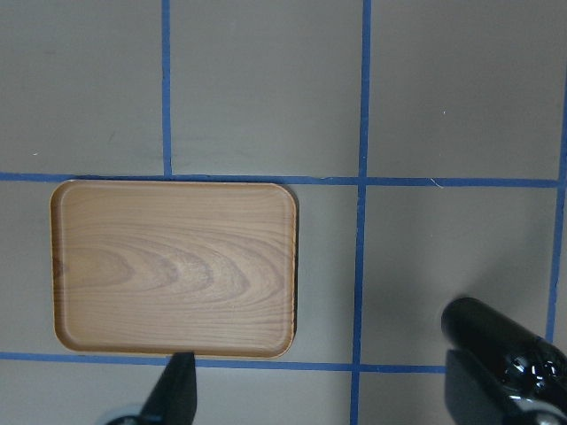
Operator: The tray at (x=168, y=266) less wide than 4 inches?
Robot: no
Operator: What distance is the tray at (x=168, y=266) from the camera at? Tell me briefly.
Robot: 20.8 inches.
Operator: What is the length of the tray at (x=168, y=266) at its widest or tallest, whichever is longer? Tell me briefly.
Robot: Roughly 12.3 inches.
